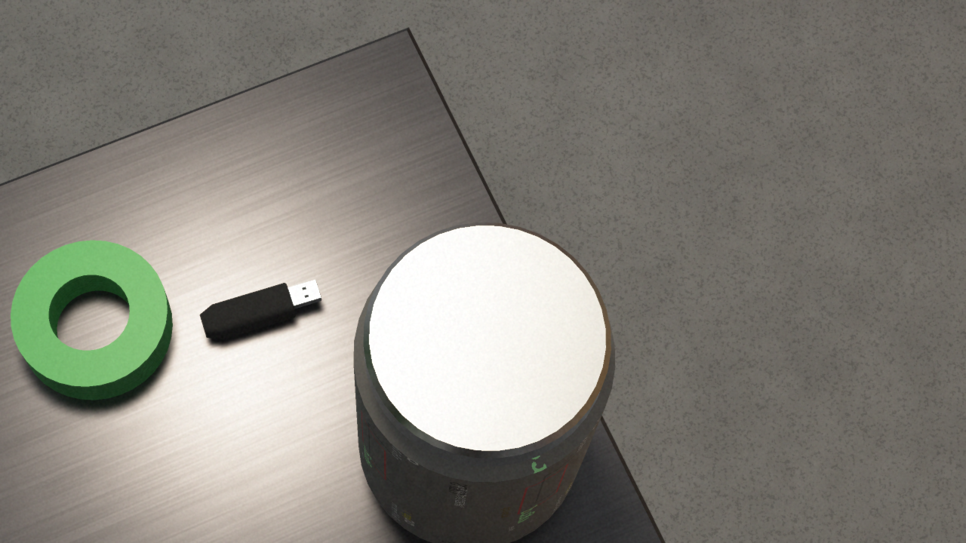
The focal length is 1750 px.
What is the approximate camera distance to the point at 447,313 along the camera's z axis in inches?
22.88

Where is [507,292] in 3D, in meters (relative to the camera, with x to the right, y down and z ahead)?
(0.008, 0.007, 0.585)

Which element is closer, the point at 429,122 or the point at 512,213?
the point at 429,122

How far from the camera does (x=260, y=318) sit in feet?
2.33

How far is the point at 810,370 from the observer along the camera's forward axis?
1542 millimetres

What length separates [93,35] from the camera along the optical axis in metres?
1.62

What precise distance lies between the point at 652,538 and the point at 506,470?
0.14 meters

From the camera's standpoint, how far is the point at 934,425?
1530 millimetres

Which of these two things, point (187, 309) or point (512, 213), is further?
point (512, 213)

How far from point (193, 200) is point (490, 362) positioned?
215 mm

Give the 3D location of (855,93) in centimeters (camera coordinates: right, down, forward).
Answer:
(34.8, -16.6, 163.9)

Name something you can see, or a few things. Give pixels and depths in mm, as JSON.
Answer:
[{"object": "jar", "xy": [479, 382], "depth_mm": 573}]

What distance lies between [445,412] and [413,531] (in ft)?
0.42

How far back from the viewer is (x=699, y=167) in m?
1.60

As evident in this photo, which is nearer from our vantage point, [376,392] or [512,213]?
[376,392]

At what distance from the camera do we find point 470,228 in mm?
592

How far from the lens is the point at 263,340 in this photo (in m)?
0.72

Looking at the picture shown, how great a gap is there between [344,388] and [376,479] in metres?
0.07
